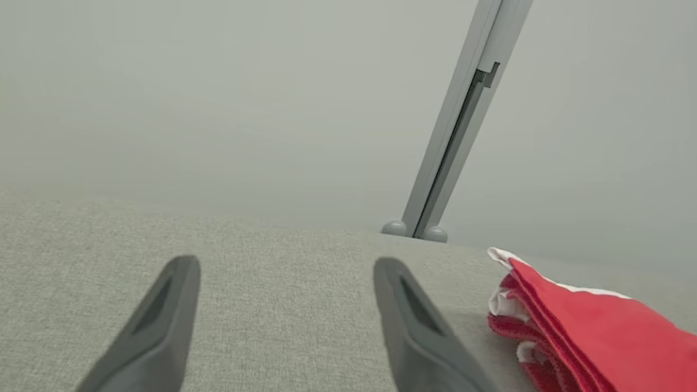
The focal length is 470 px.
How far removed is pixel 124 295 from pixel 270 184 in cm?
44.6

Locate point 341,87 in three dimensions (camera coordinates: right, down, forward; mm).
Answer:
(-10, -150, 662)

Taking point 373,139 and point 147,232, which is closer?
point 147,232

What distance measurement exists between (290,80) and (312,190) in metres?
0.17

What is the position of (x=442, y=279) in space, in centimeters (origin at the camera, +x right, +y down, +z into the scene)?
(7.6, 6.9, 38.4)

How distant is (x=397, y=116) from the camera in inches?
27.18

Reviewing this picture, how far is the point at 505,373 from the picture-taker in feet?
0.95

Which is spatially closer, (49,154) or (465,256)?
(465,256)

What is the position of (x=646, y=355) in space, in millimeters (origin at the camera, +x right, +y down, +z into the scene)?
(171, 92, 271)

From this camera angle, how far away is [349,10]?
0.62 metres

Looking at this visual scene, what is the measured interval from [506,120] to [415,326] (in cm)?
68.4

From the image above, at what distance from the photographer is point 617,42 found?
2.248 feet

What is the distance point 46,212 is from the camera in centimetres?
35.2

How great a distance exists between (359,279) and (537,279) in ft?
0.41

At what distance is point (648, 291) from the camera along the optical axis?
0.47 m

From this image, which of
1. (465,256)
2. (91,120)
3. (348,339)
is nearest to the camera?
(348,339)

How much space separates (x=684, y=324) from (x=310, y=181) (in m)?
0.48

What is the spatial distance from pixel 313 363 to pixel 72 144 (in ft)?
1.88

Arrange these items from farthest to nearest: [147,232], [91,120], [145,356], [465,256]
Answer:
1. [91,120]
2. [465,256]
3. [147,232]
4. [145,356]

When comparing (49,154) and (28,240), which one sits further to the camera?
(49,154)

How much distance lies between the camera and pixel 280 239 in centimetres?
39.2

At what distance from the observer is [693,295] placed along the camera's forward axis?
0.49m

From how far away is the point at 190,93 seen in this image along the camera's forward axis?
0.64 metres
